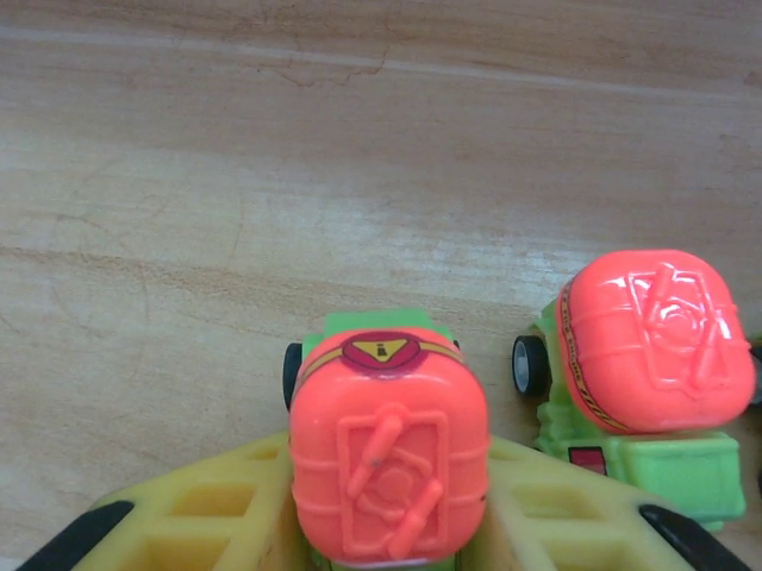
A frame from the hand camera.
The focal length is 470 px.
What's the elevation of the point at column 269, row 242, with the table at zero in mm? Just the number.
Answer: 0
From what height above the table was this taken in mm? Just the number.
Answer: 105
